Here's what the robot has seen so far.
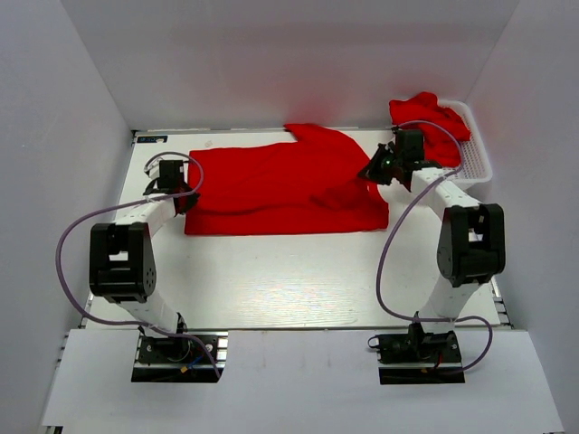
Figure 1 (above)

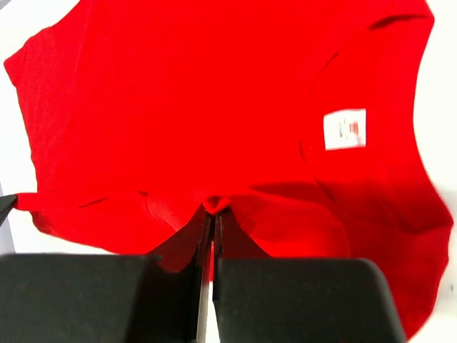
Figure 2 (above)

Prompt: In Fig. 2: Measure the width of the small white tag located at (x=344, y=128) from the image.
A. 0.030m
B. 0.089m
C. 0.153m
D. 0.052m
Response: A. 0.030m

